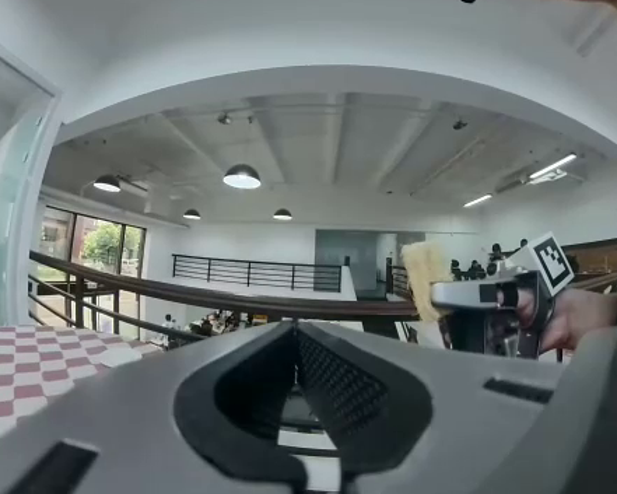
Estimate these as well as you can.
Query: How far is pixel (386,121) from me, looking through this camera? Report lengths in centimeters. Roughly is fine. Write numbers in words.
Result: three hundred thirty-eight centimetres
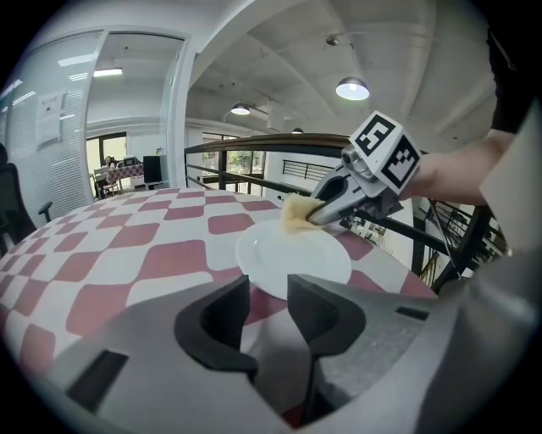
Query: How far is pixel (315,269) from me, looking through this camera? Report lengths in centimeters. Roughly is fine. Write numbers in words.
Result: fourteen centimetres
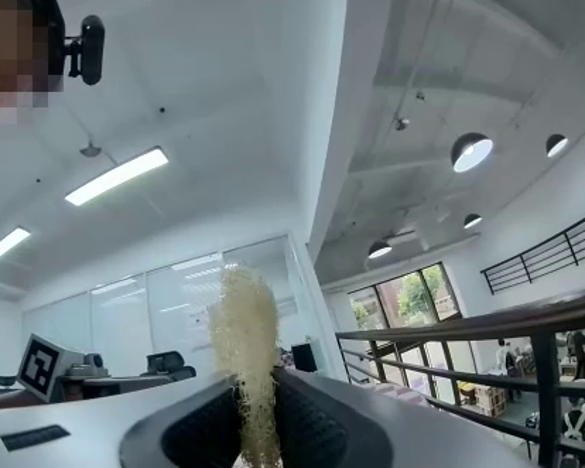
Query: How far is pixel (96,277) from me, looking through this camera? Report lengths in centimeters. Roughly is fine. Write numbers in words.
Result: two hundred thirty centimetres
